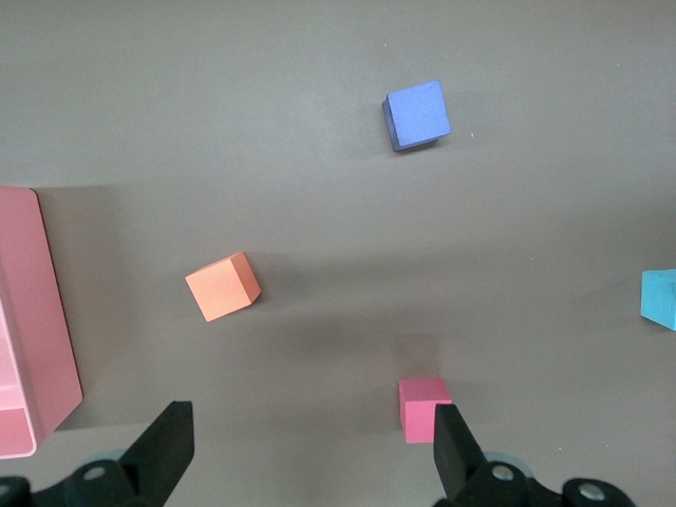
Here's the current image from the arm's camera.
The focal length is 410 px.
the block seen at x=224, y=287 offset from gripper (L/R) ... Left: 5.0 inches.
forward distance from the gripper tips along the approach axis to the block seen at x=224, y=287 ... 12.5 inches.
